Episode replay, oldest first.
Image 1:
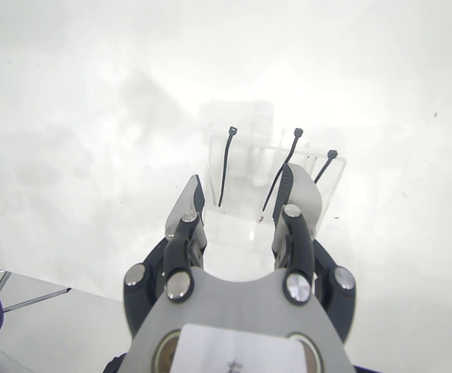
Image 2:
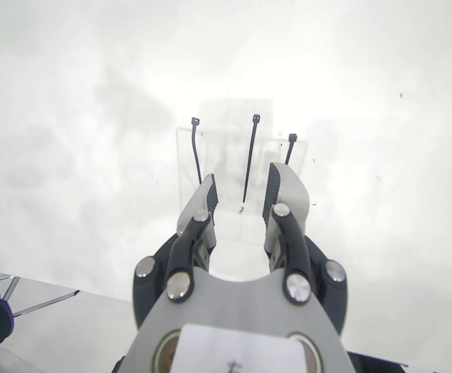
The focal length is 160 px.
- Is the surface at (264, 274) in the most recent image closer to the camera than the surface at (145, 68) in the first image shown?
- no
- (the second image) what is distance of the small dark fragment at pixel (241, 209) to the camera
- 177 mm
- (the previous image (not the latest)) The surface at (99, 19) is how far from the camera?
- 136 mm
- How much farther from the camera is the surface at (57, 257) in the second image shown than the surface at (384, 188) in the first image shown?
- 98 mm
